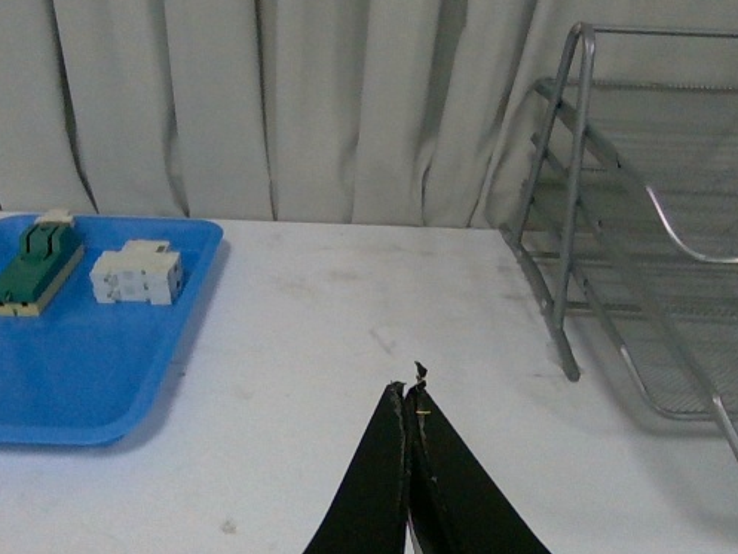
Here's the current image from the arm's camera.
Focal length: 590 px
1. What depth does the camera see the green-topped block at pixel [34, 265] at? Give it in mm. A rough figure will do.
About 556 millimetres.
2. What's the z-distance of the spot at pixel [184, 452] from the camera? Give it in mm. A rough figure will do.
About 421 millimetres.
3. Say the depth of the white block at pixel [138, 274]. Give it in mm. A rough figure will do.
About 548 millimetres.
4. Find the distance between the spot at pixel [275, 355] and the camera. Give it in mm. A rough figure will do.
About 518 millimetres.
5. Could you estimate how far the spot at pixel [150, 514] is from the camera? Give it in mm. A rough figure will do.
About 377 millimetres.
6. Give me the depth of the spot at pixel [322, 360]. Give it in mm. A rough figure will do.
About 515 millimetres.
